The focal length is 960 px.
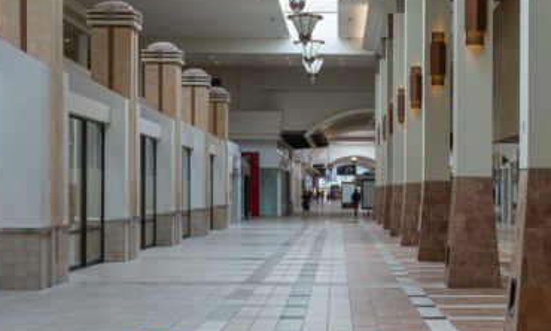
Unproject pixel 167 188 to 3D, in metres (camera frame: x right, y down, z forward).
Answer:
(-2.57, 0.56, 23.59)

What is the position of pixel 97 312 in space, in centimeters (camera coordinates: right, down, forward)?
(-195, 162, 1086)

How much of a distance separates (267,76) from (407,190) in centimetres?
2811

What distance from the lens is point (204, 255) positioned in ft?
66.4

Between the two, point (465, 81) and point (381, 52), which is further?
point (381, 52)

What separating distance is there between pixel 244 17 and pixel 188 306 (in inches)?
1052

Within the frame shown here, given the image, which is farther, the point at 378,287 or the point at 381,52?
the point at 381,52

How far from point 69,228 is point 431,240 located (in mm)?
6493

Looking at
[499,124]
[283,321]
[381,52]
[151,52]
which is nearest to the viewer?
[283,321]

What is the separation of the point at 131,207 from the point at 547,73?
1182 cm

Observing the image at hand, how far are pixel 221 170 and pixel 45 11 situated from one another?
20.7 m

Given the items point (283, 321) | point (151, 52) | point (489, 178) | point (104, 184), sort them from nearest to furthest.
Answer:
point (283, 321) < point (489, 178) < point (104, 184) < point (151, 52)

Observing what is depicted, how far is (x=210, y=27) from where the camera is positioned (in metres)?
39.8

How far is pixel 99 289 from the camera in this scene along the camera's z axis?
43.8ft

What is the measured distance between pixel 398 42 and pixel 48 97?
16.9 m

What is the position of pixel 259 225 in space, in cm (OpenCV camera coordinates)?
(-58, 230, 3698)

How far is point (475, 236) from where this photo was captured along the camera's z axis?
13085 millimetres

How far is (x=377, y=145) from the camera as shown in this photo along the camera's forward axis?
1620 inches

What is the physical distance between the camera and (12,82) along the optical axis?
13.2 m

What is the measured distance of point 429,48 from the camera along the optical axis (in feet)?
58.0

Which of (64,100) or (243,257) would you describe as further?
(243,257)

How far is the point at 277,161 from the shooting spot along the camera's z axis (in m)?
49.1

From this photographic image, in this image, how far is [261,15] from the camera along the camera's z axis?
36732 millimetres
